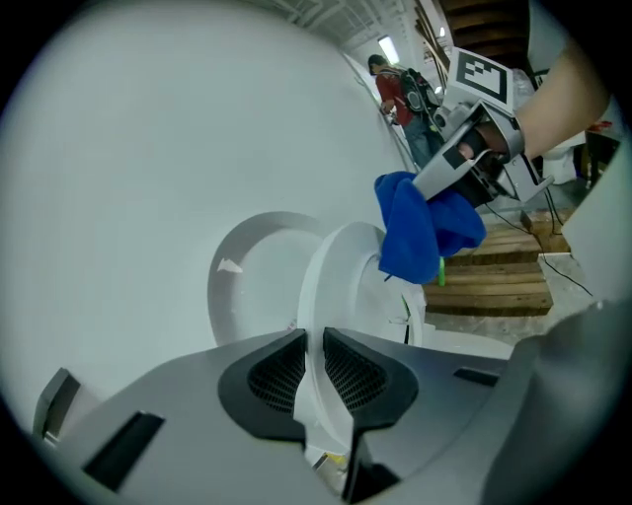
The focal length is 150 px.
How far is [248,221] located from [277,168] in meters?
0.23

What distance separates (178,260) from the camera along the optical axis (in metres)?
0.21

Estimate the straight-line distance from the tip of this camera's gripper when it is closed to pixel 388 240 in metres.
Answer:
0.11

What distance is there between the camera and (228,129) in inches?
11.00

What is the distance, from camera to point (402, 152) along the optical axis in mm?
1554

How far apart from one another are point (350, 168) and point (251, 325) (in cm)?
70.6

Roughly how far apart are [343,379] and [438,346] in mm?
515

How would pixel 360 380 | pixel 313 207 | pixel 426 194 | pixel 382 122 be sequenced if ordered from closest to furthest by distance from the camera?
1. pixel 360 380
2. pixel 426 194
3. pixel 313 207
4. pixel 382 122

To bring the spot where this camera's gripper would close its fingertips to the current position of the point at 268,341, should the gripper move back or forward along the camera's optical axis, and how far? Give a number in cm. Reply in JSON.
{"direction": "back", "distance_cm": 2.7}

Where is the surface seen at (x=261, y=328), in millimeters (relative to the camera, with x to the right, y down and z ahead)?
(-88, 122, 219)

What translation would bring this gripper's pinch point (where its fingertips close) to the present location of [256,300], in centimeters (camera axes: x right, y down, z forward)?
(-10.6, 2.4, 12.1)

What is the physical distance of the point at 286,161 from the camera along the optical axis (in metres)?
0.40

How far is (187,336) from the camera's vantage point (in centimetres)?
19.9

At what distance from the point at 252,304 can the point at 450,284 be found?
1145mm

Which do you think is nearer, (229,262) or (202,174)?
(229,262)

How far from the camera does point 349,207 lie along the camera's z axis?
22.78 inches

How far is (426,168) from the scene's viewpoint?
4.77 inches

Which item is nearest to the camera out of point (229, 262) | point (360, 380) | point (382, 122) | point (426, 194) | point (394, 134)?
point (360, 380)

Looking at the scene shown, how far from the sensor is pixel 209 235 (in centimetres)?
25.6

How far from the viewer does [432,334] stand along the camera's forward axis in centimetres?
39.1

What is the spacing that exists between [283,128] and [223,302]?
51.6cm

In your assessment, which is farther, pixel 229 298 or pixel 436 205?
pixel 229 298

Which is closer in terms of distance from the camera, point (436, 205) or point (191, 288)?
point (436, 205)

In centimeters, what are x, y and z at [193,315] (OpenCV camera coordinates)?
(-22.2, 11.2, 21.5)

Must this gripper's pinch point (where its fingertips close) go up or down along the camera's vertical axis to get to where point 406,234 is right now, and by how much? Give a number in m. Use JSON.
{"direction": "up", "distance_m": 0.074}

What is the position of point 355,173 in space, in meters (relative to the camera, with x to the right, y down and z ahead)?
(0.186, -0.383, 0.649)

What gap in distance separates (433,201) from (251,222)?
259mm
